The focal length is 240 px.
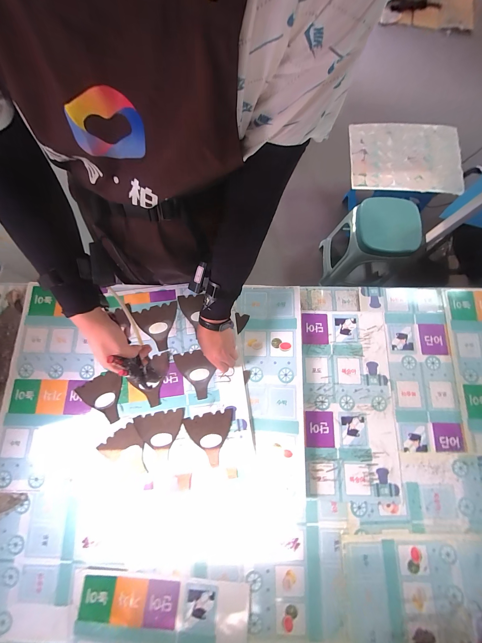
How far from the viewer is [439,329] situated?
70.2 cm

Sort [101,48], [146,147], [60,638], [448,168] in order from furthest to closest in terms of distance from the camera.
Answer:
[448,168] → [60,638] → [146,147] → [101,48]

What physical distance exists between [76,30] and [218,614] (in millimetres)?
905

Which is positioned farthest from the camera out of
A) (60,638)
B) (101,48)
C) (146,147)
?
(60,638)

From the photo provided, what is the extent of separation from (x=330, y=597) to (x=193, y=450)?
0.431 metres

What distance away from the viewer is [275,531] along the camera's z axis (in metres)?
0.552

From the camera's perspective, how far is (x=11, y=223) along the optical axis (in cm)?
34.2

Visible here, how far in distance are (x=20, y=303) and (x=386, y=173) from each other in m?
1.624

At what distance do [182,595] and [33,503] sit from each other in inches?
15.77

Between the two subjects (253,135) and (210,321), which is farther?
(210,321)

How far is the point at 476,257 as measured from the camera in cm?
139.6

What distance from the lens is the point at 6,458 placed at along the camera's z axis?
0.578m

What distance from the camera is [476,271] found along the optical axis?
4.658ft

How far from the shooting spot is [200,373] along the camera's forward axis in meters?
0.623

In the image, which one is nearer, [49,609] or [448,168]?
[49,609]

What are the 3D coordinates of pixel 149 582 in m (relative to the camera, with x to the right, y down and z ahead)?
(-0.202, 0.578, 0.529)

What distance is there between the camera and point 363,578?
0.536 metres

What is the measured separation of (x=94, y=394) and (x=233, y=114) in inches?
26.02

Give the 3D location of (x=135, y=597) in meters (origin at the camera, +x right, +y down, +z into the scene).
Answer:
(-0.229, 0.598, 0.518)

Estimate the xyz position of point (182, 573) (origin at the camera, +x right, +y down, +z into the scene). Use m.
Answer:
(-0.131, 0.563, 0.534)

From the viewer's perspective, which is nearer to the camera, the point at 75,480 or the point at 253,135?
the point at 253,135

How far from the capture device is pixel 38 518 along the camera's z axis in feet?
1.823

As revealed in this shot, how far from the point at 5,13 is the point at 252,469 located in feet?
2.369
